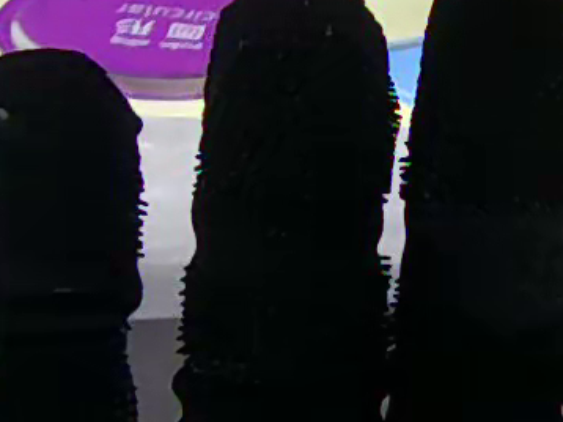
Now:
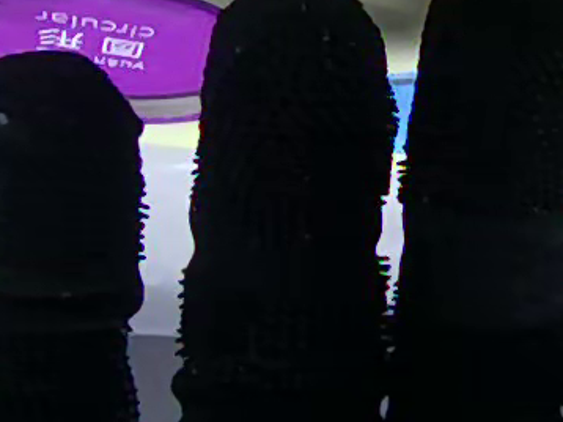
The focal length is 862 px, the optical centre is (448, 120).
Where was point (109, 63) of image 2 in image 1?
[171, 46]
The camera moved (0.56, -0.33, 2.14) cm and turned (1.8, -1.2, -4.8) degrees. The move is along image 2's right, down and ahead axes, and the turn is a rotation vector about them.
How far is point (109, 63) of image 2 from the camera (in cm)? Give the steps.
In image 1: (171, 46)
Lens distortion: small
With the camera's turn undone = (171, 46) rotated by (-1.8, 1.2, 4.8) degrees = (197, 52)
Disparity in x = 197 - 109 = 88 px
Pixels from centre = 197 - 448 = -251 px
Depth = (focal length * move right - pixels from centre * move ahead) / disparity = (862 * 0.56 - (-251) * 2.14) / 88 = (482.72 - (-537.14)) / 88 = 1019.86 / 88 = 11.6 cm
